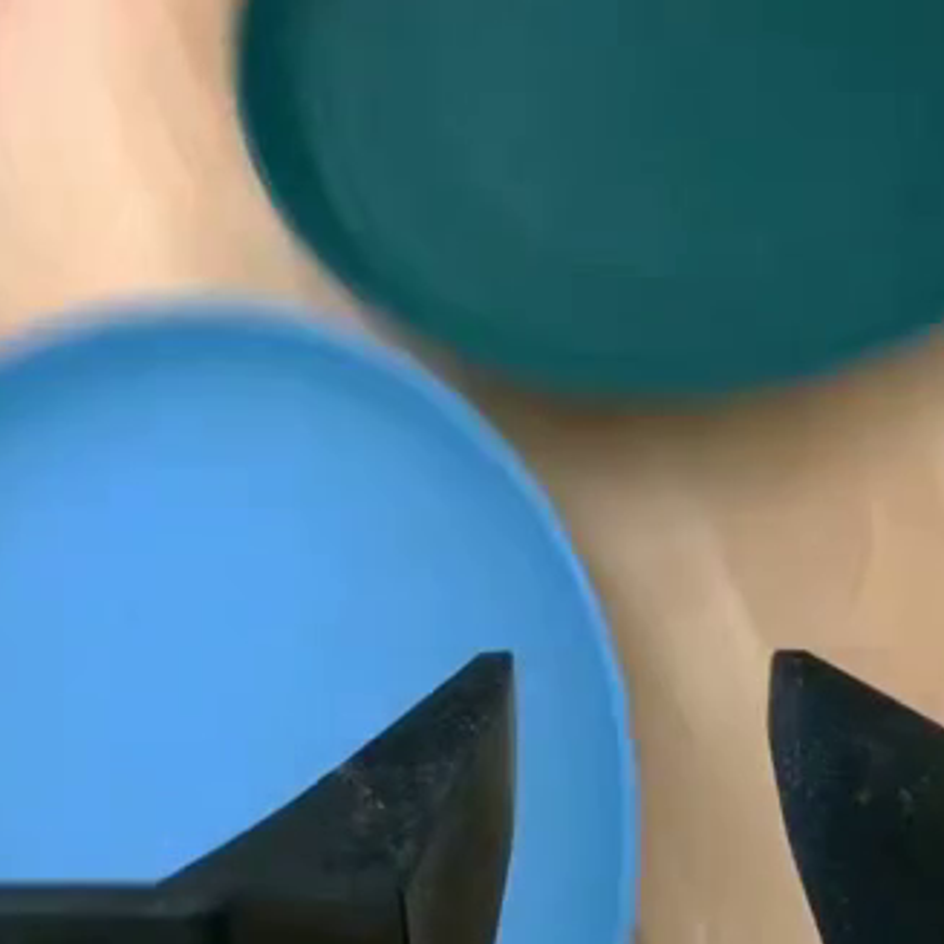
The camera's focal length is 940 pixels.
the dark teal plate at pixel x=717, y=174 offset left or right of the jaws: 22 mm right
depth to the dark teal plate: 205 mm
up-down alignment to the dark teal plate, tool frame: 56 mm up
